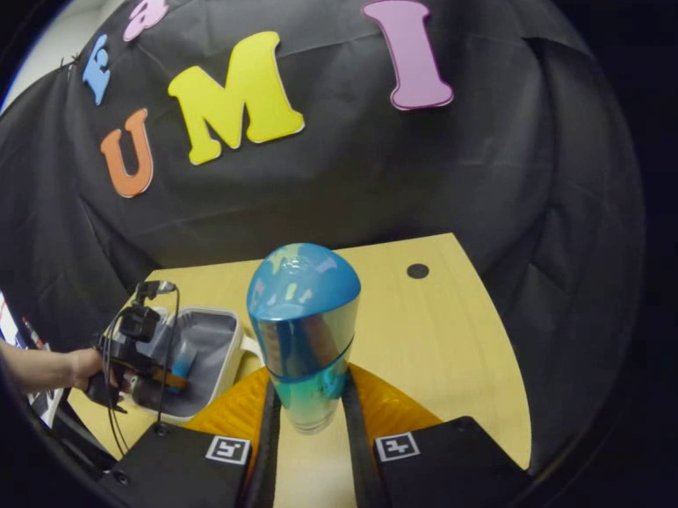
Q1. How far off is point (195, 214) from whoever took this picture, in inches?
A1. Looks like 32.1 in.

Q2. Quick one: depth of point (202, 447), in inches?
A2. I'd say 2.3 in.

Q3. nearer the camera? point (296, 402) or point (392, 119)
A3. Point (296, 402) is closer.

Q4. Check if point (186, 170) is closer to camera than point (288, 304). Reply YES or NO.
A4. NO

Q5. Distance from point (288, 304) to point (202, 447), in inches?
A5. The distance is about 2.3 in.

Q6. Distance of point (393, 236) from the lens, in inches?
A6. 32.8 in.

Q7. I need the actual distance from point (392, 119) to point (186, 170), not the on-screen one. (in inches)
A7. It comes to 23.5 in.

